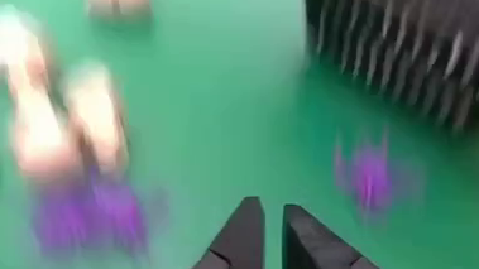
**Which way should the white figurine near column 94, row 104 be pushed to move it toward the middle of the photo, right or left?**
right

**To push the white figurine away from the gripper, which side of it should your hand go on, left or right, as seen from the camera?**
right

